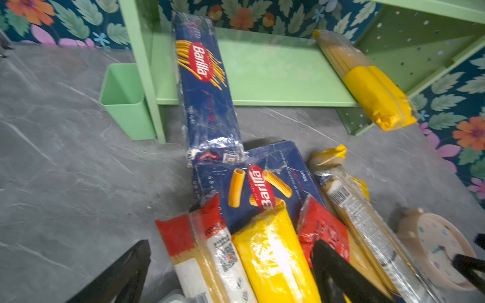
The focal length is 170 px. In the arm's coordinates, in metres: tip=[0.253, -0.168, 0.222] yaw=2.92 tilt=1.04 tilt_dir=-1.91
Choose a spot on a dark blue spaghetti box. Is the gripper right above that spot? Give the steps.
Dark blue spaghetti box: at (211, 129)
Going straight down, the gripper lands at: (210, 260)
Gap right in the picture: about -0.014 m
Gap up in the picture: about 0.114 m
Picture right, in the arm's axes = (cos(yaw), sin(yaw)) = (cos(2.92), sin(2.92)) = (-0.976, 0.220)
Picture up, in the arm's axes = (-sin(yaw), cos(yaw)) = (-0.220, -0.976)
Move = gap right * picture right + gap up * picture up = -0.014 * (-0.976, 0.220) + 0.114 * (-0.220, -0.976) = (-0.011, -0.114) m
New position = tip + move = (0.253, -0.168) + (-0.011, -0.114) = (0.242, -0.282) m
Length of the move = sqrt((-0.011)^2 + (-0.114)^2) = 0.115 m
Lined up (within 0.02 m)? 0.115 >= 0.02, so no
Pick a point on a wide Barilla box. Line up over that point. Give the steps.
Wide Barilla box: at (271, 179)
Going straight down, the gripper lands at: (210, 260)
Gap right in the picture: about 0.101 m
Gap up in the picture: about 0.113 m
Picture right, in the arm's axes = (cos(yaw), sin(yaw)) = (cos(2.92), sin(2.92)) = (-0.976, 0.220)
Picture up, in the arm's axes = (-sin(yaw), cos(yaw)) = (-0.220, -0.976)
Move = gap right * picture right + gap up * picture up = 0.101 * (-0.976, 0.220) + 0.113 * (-0.220, -0.976) = (-0.123, -0.088) m
New position = tip + move = (0.253, -0.168) + (-0.123, -0.088) = (0.130, -0.256) m
Length of the move = sqrt((-0.123)^2 + (-0.088)^2) = 0.151 m
Lined up to begin with (within 0.02 m)? 0.151 >= 0.02, so no
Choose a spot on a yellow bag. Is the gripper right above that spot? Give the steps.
Yellow bag: at (266, 244)
Going straight down, the gripper lands at: (210, 260)
Gap right in the picture: about 0.073 m
Gap up in the picture: about 0.016 m
Picture right, in the arm's axes = (cos(yaw), sin(yaw)) = (cos(2.92), sin(2.92)) = (-0.976, 0.220)
Picture up, in the arm's axes = (-sin(yaw), cos(yaw)) = (-0.220, -0.976)
Move = gap right * picture right + gap up * picture up = 0.073 * (-0.976, 0.220) + 0.016 * (-0.220, -0.976) = (-0.075, 0.000) m
New position = tip + move = (0.253, -0.168) + (-0.075, 0.000) = (0.178, -0.168) m
Length of the move = sqrt((-0.075)^2 + 0.000^2) = 0.075 m
Lined up (within 0.02 m)? 0.075 >= 0.02, so no
